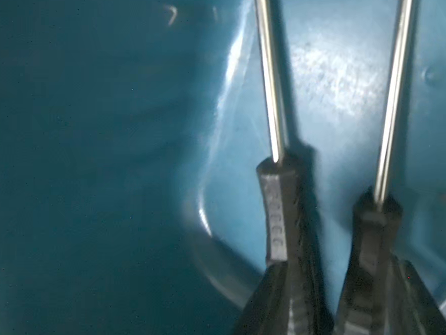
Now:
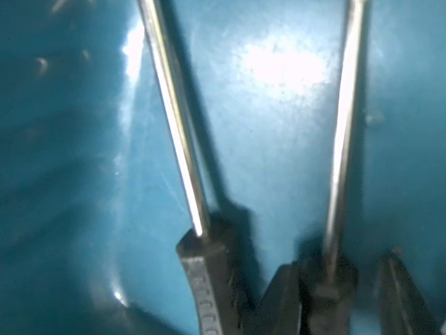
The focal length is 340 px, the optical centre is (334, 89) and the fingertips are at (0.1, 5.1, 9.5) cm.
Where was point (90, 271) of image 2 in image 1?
[184, 195]
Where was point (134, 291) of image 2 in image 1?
[216, 219]
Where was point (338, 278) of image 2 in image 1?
[386, 209]
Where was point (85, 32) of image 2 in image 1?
out of view
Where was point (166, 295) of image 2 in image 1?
[240, 226]
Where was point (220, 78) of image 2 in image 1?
[307, 37]
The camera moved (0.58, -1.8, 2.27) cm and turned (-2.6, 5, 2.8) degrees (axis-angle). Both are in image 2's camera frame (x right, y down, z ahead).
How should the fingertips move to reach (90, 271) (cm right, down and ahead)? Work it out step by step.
Same point in image 1: (184, 195)
Lens distortion: small
Corrected for the turn = (184, 195) rotated by (2.6, -5, -2.8) degrees = (155, 191)
Shift in y = 191 - 271 = -80 px
Pixels from centre = 191 - 89 = 102 px
Depth = (focal length * move down - pixels from centre * move ahead) / shift = (340 * (-1.8) - 102 * 2.27) / (-80) = (-612 - 231.54) / (-80) = -843.54 / (-80) = 10.5 cm
Right of the camera ~ -7.5 cm
Down from the camera ~ 5.2 cm
From the fingertips = (right, down, depth) - fingertips = (-7.5, 5.2, 10.5) - (0.1, 5.1, 9.5) = (-7.6, 0.1, 1.0) cm
Between the fingers? no
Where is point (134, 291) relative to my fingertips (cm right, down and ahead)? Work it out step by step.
Same point in image 1: (216, 219)
Lens distortion: small
Corrected for the turn = (216, 219) rotated by (2.6, -5, -2.8) degrees = (190, 212)
Shift in y = 212 - 291 = -79 px
Pixels from centre = 212 - 89 = 123 px
Depth = (focal length * move down - pixels from centre * move ahead) / shift = (340 * (-1.8) - 123 * 2.27) / (-79) = (-612 - 279.21) / (-79) = -891.21 / (-79) = 11.3 cm
Right of the camera ~ -6.7 cm
Down from the camera ~ 6.3 cm
From the fingertips = (right, down, depth) - fingertips = (-6.7, 6.3, 11.3) - (0.1, 5.1, 9.5) = (-6.8, 1.2, 1.8) cm
Between the fingers? no
